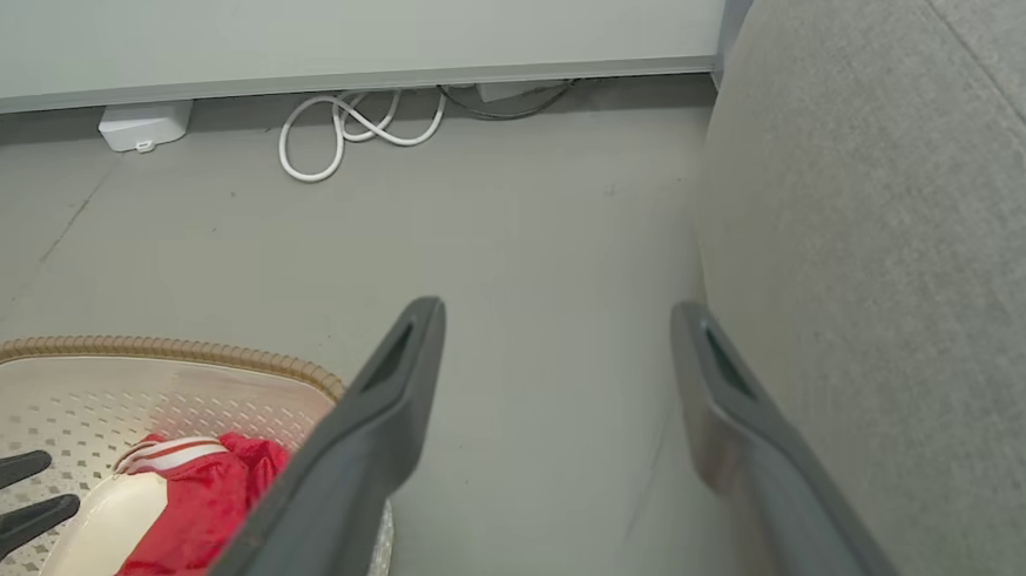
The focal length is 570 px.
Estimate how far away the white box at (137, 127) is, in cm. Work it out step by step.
Actual size ≈ 10.1 cm
Opposite edges: (99, 130), (187, 124)
Apparent size = √((187 − 99)² + (130 − 124)²) = 88 px
Depth = focal length × actual size / apparent size = 570 × 10.1 / 88 = 65.4 cm
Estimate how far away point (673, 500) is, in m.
0.424
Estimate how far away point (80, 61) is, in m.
0.619
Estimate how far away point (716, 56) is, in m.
0.635
